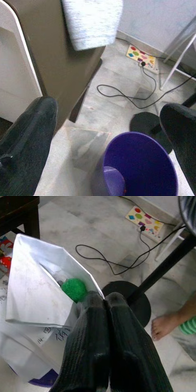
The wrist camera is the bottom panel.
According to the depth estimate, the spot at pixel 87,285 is 11 cm from the camera.
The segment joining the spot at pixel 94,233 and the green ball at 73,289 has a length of 102 cm.
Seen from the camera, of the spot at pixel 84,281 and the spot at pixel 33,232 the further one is the spot at pixel 33,232.
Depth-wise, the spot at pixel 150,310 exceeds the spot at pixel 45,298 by 80 cm.
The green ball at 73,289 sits 11 cm from the camera.
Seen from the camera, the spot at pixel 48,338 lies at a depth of 11 cm.
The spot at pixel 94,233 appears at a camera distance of 106 cm.
